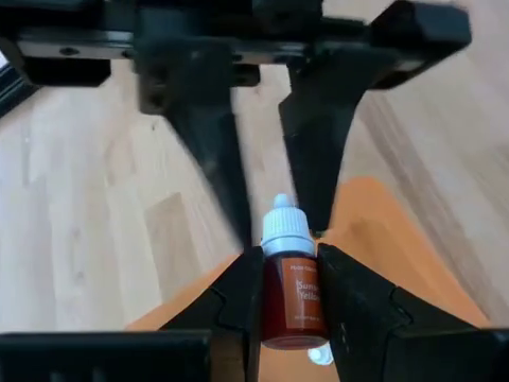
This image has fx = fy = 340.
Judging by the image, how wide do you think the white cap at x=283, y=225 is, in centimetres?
1.4
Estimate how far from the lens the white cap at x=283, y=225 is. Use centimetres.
10.1
